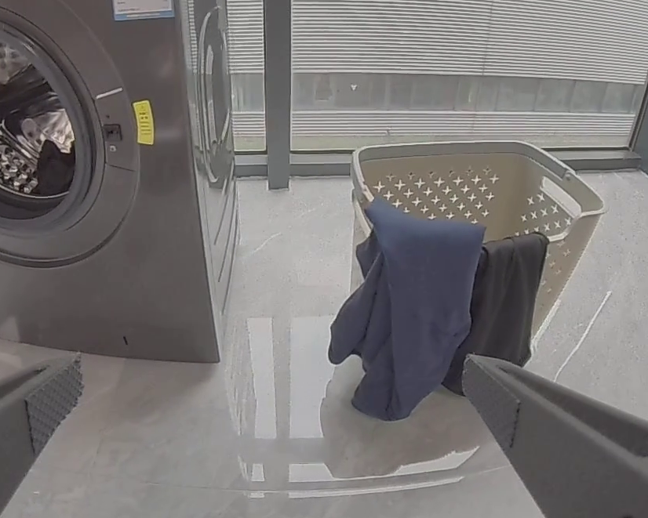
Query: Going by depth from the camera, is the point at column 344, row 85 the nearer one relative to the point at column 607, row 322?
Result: Nope
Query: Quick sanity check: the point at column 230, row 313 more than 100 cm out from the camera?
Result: Nope
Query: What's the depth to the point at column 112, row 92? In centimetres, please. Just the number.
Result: 39.4
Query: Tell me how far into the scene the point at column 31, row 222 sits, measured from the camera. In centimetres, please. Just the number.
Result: 50.5
